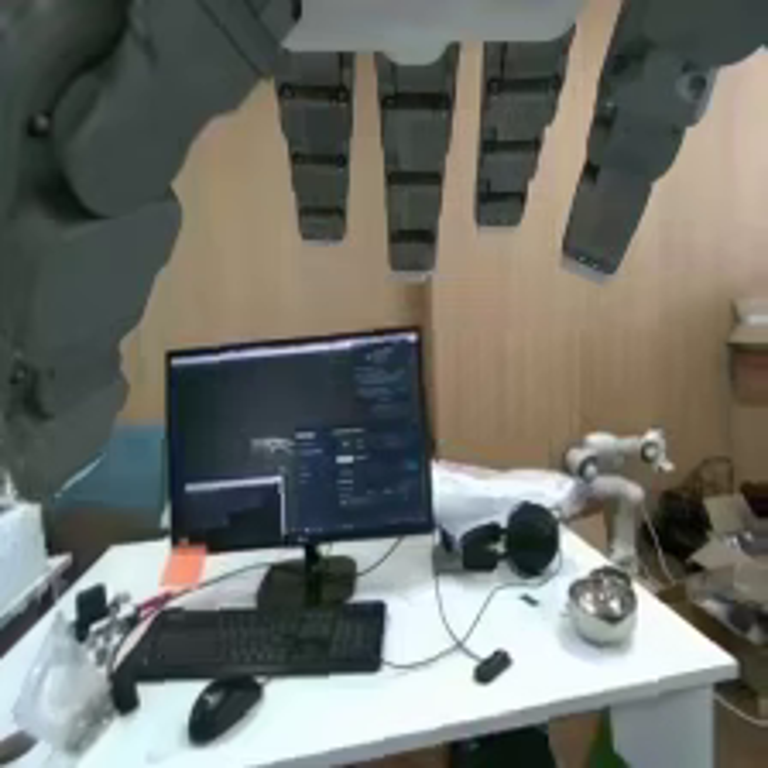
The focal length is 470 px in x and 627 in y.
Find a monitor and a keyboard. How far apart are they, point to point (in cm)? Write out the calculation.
Monitor: at (306, 444), depth ≈ 97.0 cm
Keyboard: at (180, 642), depth ≈ 81.6 cm
Gap across the image ≈ 31.6 cm
Depth gap = 97.0 − 81.6 = 15.4 cm
Total distance = √(gap across the image² + depth gap²) = √(31.6² + 15.4²) = 35.2 cm
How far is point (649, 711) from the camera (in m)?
0.704
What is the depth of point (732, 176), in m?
2.815
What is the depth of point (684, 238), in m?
2.797
